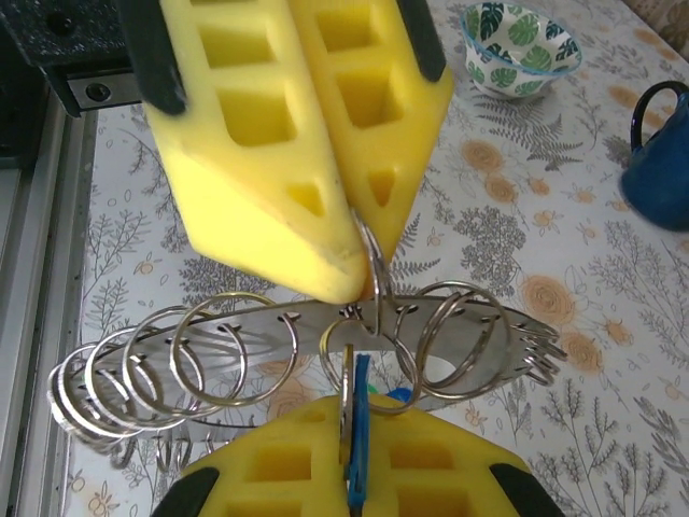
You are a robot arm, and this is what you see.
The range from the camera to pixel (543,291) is 31.0cm.
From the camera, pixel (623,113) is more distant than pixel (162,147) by 40.0cm.
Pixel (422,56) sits 7.3cm from the camera.
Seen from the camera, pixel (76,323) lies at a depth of 25.2cm.
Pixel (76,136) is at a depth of 32.5cm.
